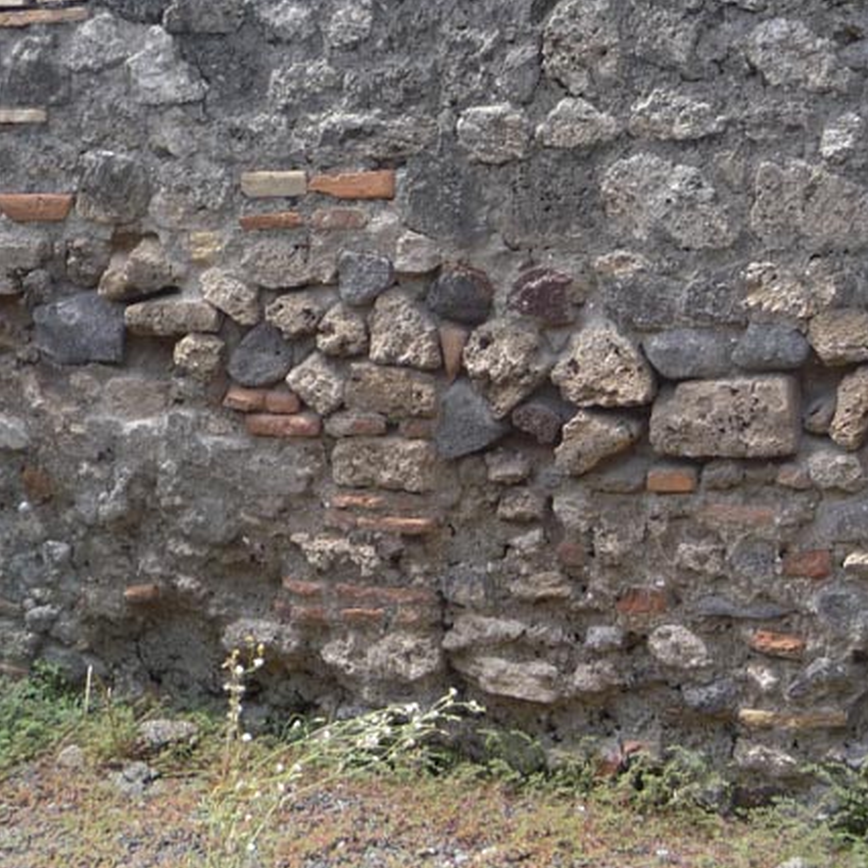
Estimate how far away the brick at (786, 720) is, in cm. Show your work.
Edges: (739, 719), (848, 719)
True size ≈ 26.4 cm
Size in pixels = 848 - 739 = 109 px
Focal length ≈ 1810 px
Distance from the camera = focal length × true size / size in pixels = 1810 × 26.4 / 109 = 438.4 cm
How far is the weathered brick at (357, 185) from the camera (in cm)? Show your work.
Edges: (308, 189), (396, 184)
True size ≈ 22.2 cm
Size in pixels = √((396 - 308)² + (189 - 184)²) = 88 px
Distance from the camera = focal length × true size / size in pixels = 1810 × 22.2 / 88 = 456.6 cm
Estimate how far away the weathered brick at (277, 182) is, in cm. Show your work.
Edges: (240, 184), (307, 184)
True size ≈ 17.2 cm
Size in pixels = 307 - 240 = 67 px
Distance from the camera = focal length × true size / size in pixels = 1810 × 17.2 / 67 = 464.7 cm
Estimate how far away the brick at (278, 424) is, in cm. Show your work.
Edges: (246, 425), (321, 426)
True size ≈ 19.0 cm
Size in pixels = √((321 - 246)² + (426 - 425)²) = 75 px
Distance from the camera = focal length × true size / size in pixels = 1810 × 19.0 / 75 = 458.5 cm
